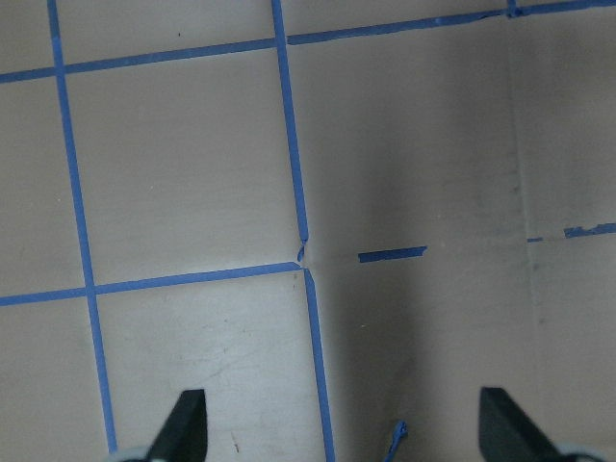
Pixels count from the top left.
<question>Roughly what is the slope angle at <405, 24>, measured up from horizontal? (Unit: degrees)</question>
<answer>0 degrees</answer>
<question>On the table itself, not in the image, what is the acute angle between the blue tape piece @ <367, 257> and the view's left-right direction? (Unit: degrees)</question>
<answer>7 degrees</answer>
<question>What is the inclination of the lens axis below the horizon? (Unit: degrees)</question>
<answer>87 degrees</answer>
